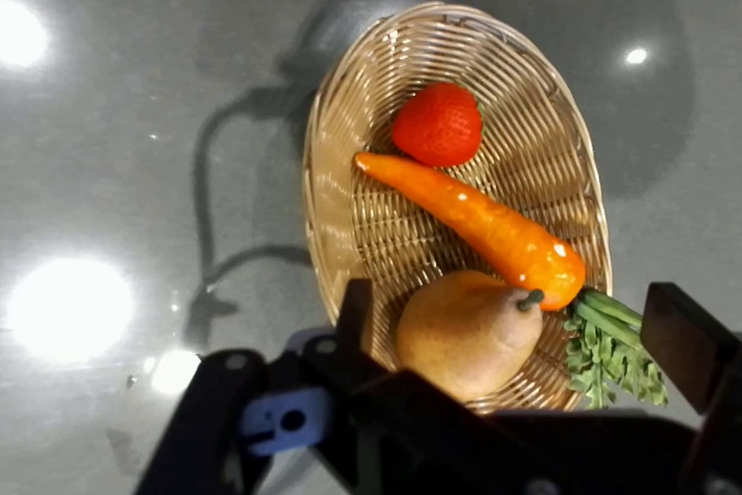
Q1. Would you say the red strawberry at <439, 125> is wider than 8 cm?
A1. No

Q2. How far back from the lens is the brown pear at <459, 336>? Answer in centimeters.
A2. Depth: 22.7 cm.

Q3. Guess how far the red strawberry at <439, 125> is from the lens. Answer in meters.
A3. Somewhere near 0.256 m.

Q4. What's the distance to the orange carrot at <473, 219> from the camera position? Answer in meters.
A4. It's 0.270 m away.

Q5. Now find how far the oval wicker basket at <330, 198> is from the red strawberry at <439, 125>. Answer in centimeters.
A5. About 6.6 cm.

